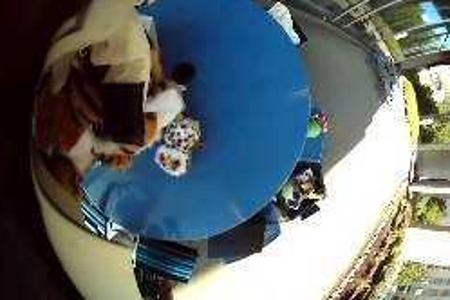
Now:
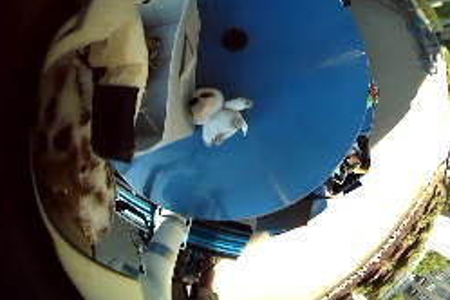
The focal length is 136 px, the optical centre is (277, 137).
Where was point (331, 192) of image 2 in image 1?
[286, 218]
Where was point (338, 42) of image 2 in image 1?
[282, 78]
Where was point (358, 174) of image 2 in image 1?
[314, 199]
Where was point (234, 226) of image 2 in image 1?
[179, 248]
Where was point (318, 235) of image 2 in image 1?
[279, 260]
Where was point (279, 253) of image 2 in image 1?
[241, 282]
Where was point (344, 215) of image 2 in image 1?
[304, 240]
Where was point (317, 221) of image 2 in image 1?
[273, 247]
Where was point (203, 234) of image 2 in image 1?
[150, 253]
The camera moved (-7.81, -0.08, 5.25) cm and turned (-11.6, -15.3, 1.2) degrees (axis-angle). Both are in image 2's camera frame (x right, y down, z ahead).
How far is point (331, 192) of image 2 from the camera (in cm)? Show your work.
In image 1: (286, 218)
Lens distortion: too large to triangulate
Estimated depth ≈ 110.2 cm
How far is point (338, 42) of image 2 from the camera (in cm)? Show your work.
In image 1: (282, 78)
Lens distortion: too large to triangulate
Estimated depth ≈ 41.8 cm
